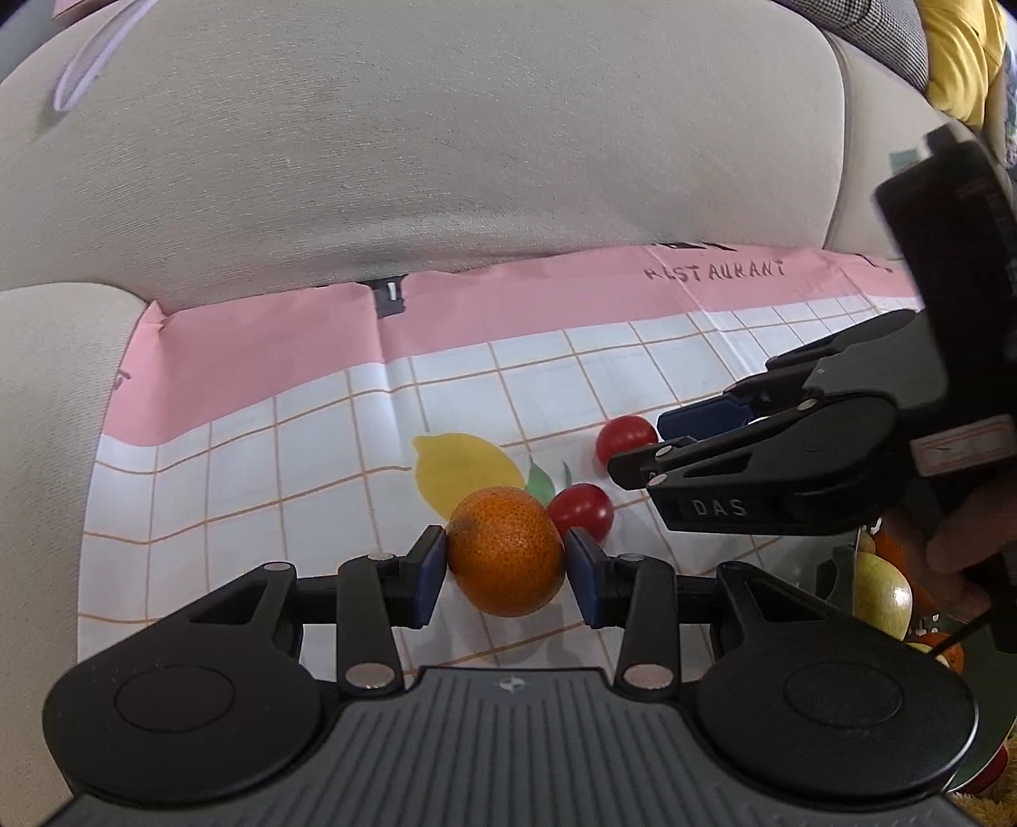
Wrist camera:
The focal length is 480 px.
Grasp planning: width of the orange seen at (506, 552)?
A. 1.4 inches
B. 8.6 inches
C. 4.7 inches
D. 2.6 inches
A. 1.4 inches
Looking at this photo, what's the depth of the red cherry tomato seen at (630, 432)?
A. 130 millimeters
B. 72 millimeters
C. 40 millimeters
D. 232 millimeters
D. 232 millimeters
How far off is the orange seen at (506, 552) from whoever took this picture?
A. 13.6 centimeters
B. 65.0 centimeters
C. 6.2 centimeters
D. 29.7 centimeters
A. 13.6 centimeters
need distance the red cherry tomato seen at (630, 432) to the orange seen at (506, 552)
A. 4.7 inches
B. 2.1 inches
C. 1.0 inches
A. 4.7 inches
